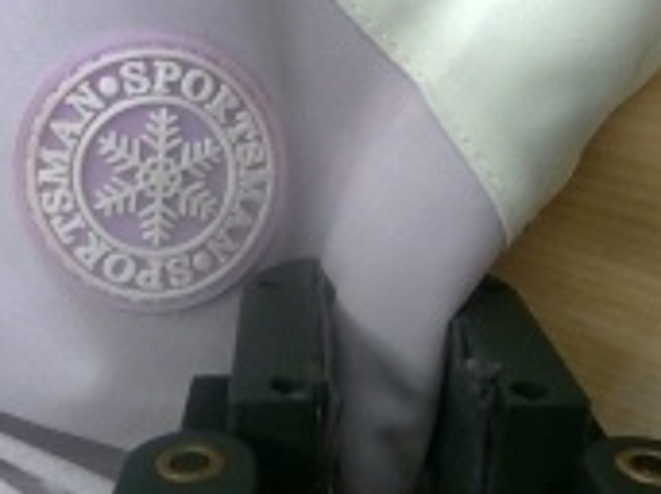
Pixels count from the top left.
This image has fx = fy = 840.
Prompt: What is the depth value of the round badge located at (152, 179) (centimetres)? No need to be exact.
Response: 9

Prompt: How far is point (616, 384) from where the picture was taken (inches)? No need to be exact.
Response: 5

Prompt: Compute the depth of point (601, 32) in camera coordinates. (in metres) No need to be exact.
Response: 0.09

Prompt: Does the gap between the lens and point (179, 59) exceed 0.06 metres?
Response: yes

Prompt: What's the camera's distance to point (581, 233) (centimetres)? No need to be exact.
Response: 15

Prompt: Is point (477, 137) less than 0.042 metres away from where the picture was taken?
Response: no

